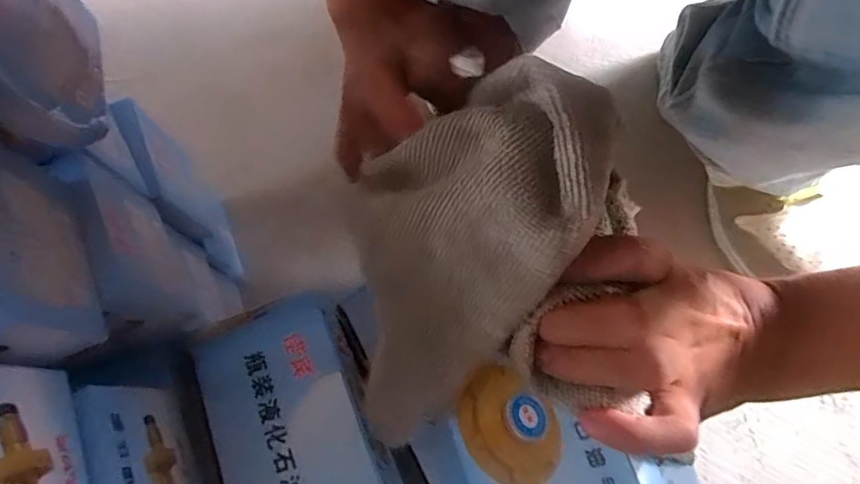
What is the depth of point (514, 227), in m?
0.164
